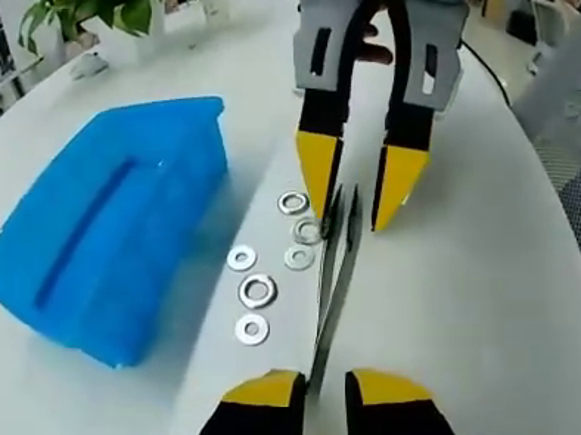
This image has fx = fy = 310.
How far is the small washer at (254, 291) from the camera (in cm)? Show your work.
Real size: about 1.9 cm
Opposite edges: (239, 291), (276, 291)
Size in the image = 276 - 239 = 37 px
Depth = focal length * real size / size in the image = 310 * 1.9 / 37 = 15.9 cm
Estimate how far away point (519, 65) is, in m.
2.388
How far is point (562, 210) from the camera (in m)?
0.183
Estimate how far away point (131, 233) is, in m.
0.118
